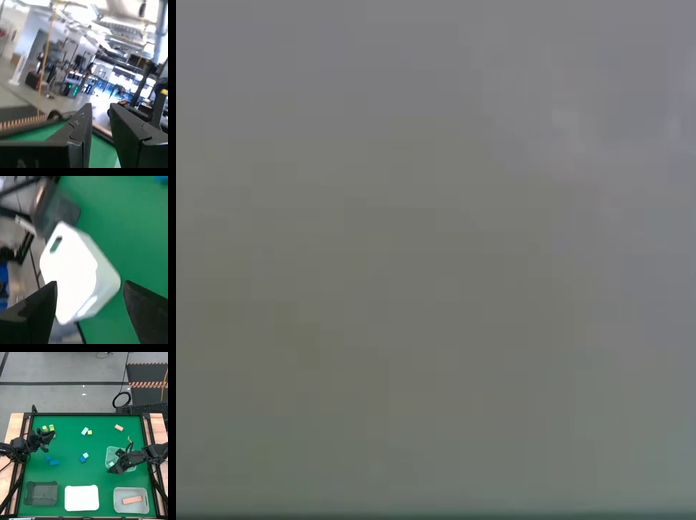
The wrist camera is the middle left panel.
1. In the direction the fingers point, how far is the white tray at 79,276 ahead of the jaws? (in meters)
0.255 m.
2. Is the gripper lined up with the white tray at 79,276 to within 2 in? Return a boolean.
False
